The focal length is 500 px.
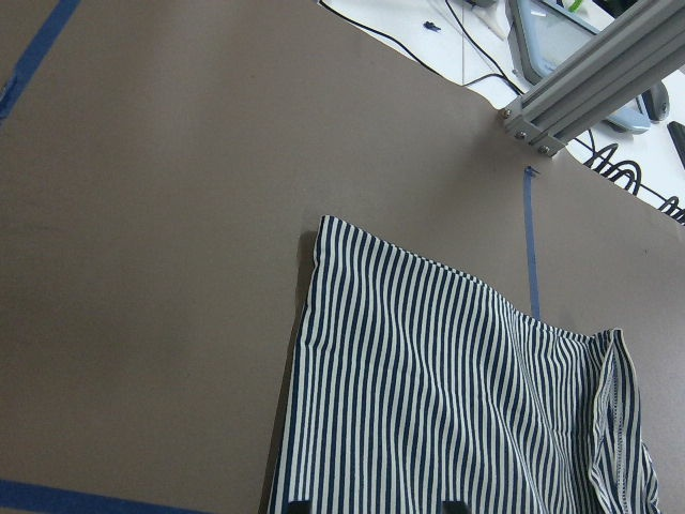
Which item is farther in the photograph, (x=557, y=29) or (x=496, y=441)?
(x=557, y=29)

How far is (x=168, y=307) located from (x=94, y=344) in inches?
1.58

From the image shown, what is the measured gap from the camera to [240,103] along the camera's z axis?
347mm

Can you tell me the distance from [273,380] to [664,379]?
40.1 centimetres

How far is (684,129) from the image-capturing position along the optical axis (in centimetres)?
102.0

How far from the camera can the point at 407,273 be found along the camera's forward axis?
35.3cm

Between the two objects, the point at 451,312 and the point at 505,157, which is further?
the point at 505,157

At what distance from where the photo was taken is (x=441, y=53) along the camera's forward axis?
70.2 centimetres

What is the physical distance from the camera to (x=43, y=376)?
8.97 inches

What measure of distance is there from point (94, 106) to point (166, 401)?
17.6 centimetres

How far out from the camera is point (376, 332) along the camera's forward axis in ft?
1.059

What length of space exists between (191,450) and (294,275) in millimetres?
118

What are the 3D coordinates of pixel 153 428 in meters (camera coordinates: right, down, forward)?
(-0.092, 0.082, 0.242)

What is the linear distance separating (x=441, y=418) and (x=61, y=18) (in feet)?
1.131

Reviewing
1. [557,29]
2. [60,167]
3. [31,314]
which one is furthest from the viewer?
[557,29]

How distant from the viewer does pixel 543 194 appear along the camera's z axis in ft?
1.612

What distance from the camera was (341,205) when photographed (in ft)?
1.178

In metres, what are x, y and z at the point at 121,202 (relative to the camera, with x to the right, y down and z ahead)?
(-0.124, -0.032, 0.278)

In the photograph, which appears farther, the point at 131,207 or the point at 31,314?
the point at 131,207

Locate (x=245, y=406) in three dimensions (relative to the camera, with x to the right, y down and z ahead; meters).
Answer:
(-0.052, 0.079, 0.268)

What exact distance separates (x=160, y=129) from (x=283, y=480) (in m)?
0.218

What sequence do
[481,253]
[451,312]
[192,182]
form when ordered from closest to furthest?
[192,182], [451,312], [481,253]

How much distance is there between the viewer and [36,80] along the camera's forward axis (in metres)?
0.280
